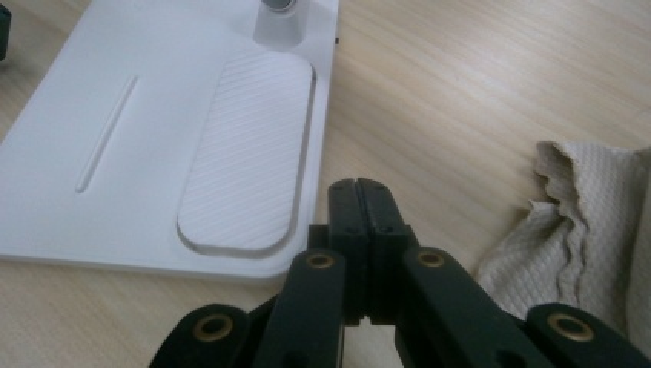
**Question:** Has the spot at [120, 135] got more than 6 cm of space between it and the camera?
**Answer:** Yep

**Question:** what is distance of the beige cloth at [591, 223] to the camera
Round it.
**Answer:** Maybe 12 cm.

**Question:** For this image, determine the depth of the spot at [613, 97]. Round it.
**Answer:** 17 cm, roughly.

